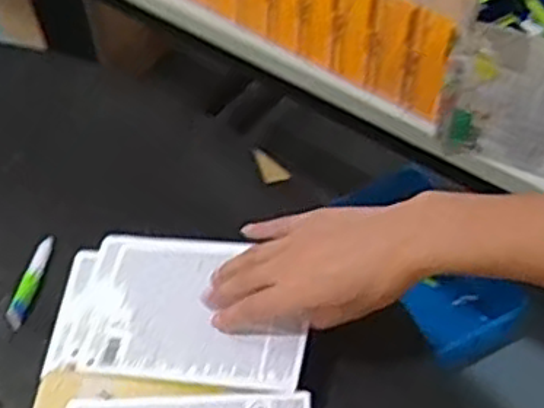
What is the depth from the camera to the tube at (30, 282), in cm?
66.4
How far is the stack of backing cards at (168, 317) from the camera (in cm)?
61.5
